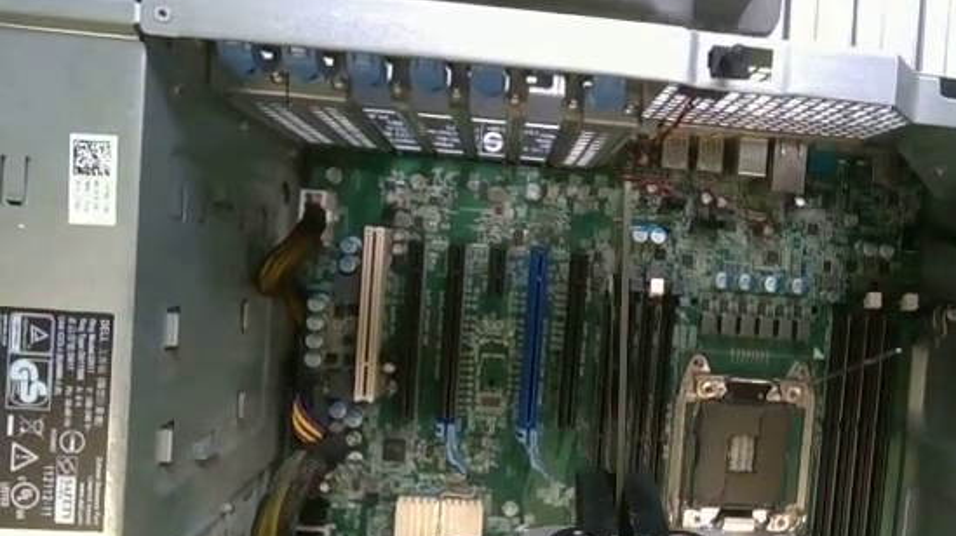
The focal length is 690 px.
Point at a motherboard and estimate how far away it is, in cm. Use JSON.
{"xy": [516, 328], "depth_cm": 35.8}
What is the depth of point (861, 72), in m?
0.21
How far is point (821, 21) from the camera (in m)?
0.39
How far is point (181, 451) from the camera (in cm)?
24.1
